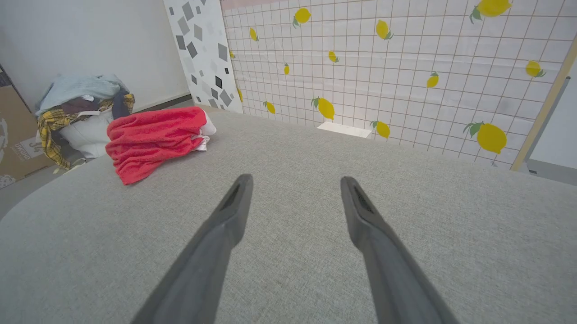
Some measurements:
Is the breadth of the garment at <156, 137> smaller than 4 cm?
no

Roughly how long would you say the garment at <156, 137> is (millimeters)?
I'd put the garment at <156, 137> at 166 mm.

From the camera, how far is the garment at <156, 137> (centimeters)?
The camera is 34.4 cm from the garment at <156, 137>.

